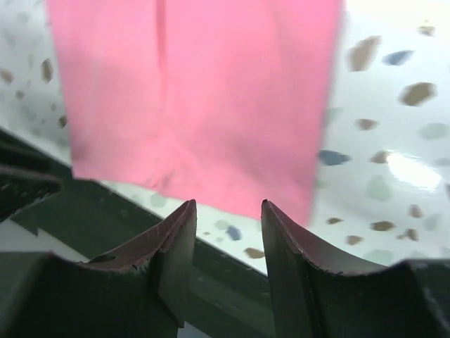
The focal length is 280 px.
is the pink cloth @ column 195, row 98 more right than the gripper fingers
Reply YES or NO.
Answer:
NO
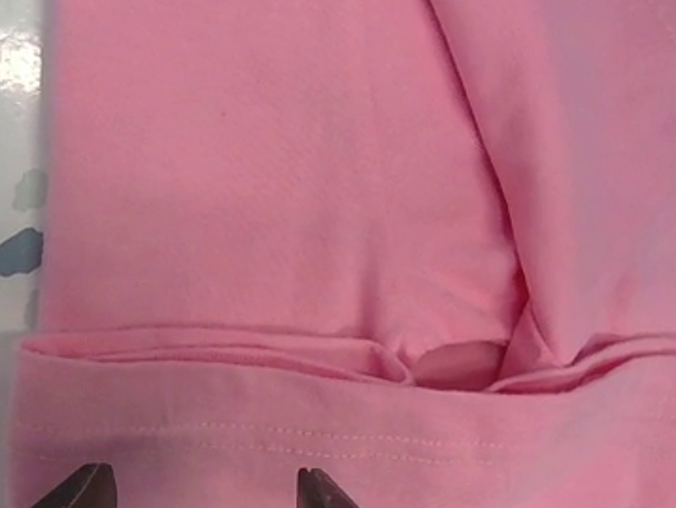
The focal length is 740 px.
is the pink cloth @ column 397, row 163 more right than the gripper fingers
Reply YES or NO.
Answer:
YES
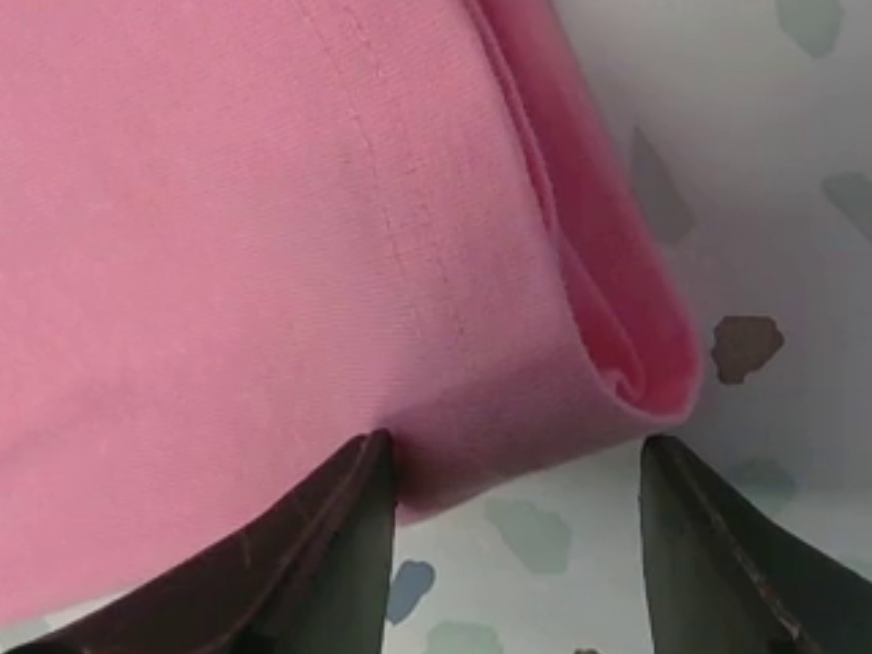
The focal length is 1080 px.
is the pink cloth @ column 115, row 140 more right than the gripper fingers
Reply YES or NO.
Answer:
NO
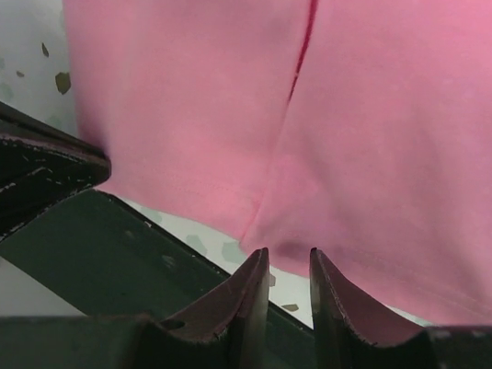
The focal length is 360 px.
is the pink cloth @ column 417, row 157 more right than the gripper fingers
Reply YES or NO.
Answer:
YES
